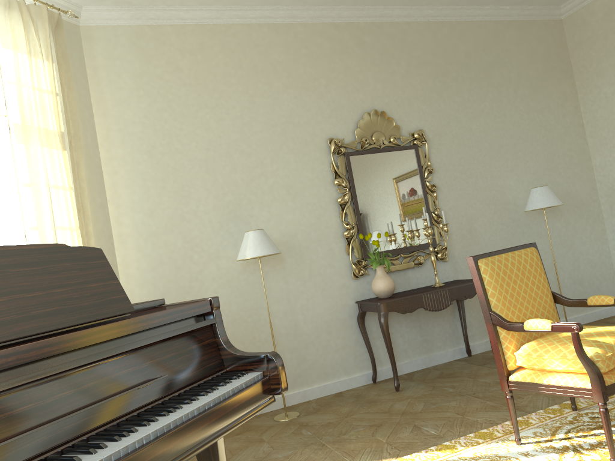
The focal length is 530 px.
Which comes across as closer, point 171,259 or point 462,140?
point 171,259

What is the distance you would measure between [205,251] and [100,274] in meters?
2.79

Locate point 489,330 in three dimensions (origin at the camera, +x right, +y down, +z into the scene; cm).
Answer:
(103, 57, 303)

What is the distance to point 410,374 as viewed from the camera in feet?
16.5

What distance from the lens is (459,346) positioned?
533 cm

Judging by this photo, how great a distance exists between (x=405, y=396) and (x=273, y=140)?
8.26 feet

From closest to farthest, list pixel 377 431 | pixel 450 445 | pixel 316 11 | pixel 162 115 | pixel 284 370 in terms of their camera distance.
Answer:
1. pixel 284 370
2. pixel 450 445
3. pixel 377 431
4. pixel 162 115
5. pixel 316 11

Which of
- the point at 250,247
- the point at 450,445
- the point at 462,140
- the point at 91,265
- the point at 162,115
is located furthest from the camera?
the point at 462,140

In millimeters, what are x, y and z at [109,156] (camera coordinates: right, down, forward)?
(-1644, -609, 4410)

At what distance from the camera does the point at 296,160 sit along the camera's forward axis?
16.3ft

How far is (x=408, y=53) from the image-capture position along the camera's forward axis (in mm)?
5510

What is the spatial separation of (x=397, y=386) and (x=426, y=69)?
3.22m

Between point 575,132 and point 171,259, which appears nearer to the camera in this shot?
point 171,259

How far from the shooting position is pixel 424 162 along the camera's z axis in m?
5.39

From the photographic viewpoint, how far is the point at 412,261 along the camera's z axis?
5.24m

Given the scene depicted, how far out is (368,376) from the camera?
495 cm

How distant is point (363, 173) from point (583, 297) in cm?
296

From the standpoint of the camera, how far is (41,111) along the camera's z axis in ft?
12.3

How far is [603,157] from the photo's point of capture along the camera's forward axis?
6046 millimetres

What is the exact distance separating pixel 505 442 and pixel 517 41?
183 inches

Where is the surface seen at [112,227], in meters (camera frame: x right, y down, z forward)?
(-1.60, -0.03, 4.36)

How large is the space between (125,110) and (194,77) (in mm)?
672

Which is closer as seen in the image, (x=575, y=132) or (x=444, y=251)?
(x=444, y=251)
